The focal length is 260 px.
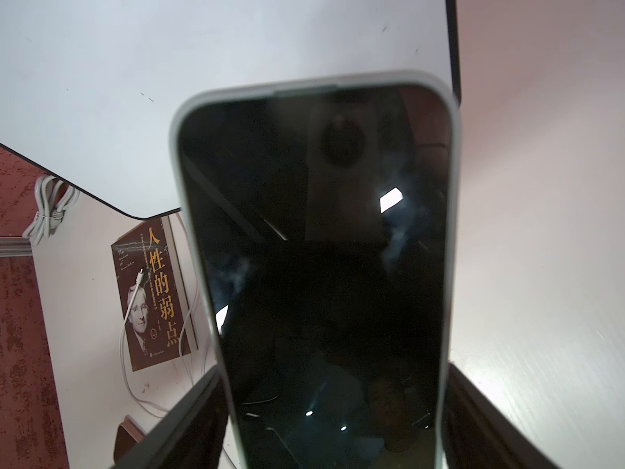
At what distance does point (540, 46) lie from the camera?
8.60 inches

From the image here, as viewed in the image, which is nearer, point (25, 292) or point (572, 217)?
point (572, 217)

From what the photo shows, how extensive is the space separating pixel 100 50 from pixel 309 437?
10.03 inches

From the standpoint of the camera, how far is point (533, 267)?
0.219 metres

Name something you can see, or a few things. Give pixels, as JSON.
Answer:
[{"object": "phone", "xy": [316, 244]}]

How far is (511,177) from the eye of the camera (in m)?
0.228

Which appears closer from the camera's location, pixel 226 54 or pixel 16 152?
pixel 226 54

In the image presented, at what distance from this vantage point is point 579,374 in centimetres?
20.4

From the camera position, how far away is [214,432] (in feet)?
0.287

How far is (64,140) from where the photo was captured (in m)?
0.268

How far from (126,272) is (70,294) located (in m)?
0.226

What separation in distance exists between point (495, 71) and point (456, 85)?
4.12 inches

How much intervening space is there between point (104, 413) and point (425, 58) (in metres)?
0.713

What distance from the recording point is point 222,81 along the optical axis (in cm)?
19.7

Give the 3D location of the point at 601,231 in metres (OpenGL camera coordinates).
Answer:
(0.236, 0.003, -0.198)

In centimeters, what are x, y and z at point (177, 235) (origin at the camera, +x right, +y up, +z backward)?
(-21.2, -0.1, -43.4)

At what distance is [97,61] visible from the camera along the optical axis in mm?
197

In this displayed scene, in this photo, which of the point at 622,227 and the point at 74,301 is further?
the point at 74,301
